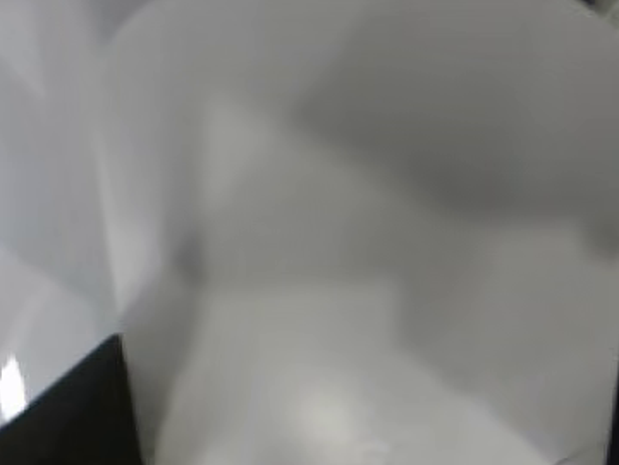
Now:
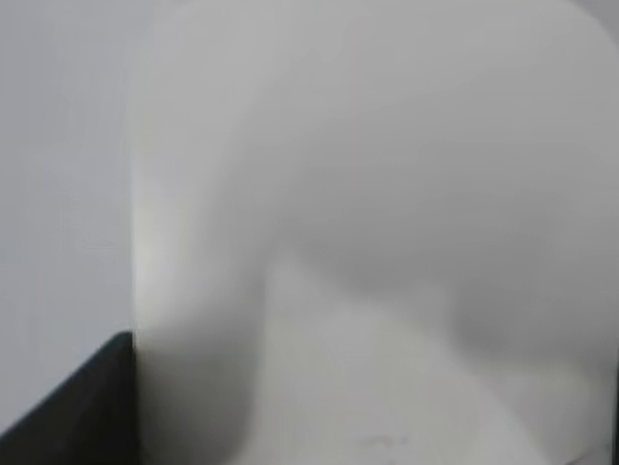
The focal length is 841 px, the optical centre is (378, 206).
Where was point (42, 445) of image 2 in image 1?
on the gripper
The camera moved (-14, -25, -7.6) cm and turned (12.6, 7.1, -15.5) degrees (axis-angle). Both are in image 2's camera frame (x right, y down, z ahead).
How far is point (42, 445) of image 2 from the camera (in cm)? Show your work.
Match in image 1: it moves with the camera, so can't triangulate
Depth ≈ 8.6 cm
